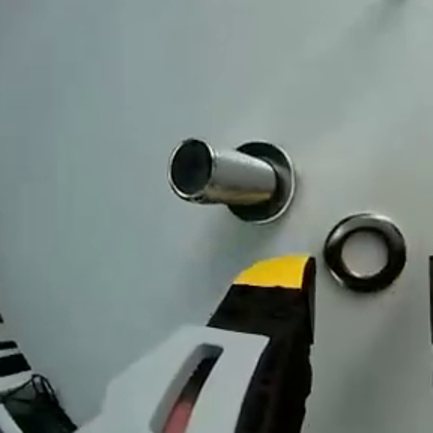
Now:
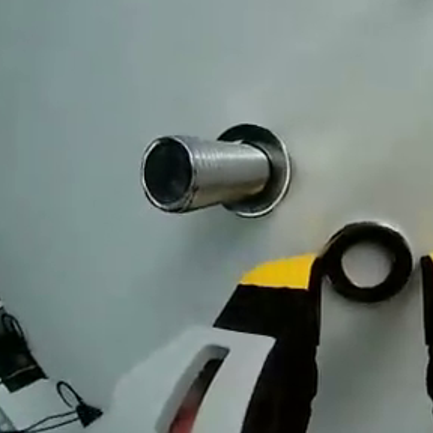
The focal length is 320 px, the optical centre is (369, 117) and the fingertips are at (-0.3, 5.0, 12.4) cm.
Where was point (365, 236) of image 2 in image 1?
[361, 226]
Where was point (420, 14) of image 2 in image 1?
[385, 28]
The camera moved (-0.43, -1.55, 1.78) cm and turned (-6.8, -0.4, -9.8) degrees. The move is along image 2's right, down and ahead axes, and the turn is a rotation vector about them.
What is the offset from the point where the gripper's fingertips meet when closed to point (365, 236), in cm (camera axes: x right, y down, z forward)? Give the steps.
Match in image 1: (361, 226)
Lens distortion: small
Without the rotation = (361, 226) rotated by (6.8, 0.4, 9.8) degrees = (349, 183)
Shift in y = 183 - 236 = -53 px
Pixels from centre = 183 - 117 = 66 px
Depth = (focal length * move down - pixels from centre * move ahead) / shift = (320 * (-1.55) - 66 * 1.78) / (-53) = (-496 - 117.48) / (-53) = -613.48 / (-53) = 11.6 cm
Right of the camera: about -0.1 cm
Down from the camera: about 4.5 cm
From the fingertips = (right, down, depth) - fingertips = (-0.1, 4.5, 11.6) - (-0.3, 5.0, 12.4) = (0.2, -0.5, -0.8) cm
Between the fingers? yes
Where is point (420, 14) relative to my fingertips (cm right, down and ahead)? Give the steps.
Match in image 1: (385, 28)
Lens distortion: too large to triangulate
Depth by eye: about 13.3 cm
Right of the camera: about 2.2 cm
Down from the camera: about -4.5 cm
From the fingertips = (right, down, depth) - fingertips = (2.2, -4.5, 13.3) - (-0.3, 5.0, 12.4) = (2.5, -9.5, 0.9) cm
Between the fingers? no
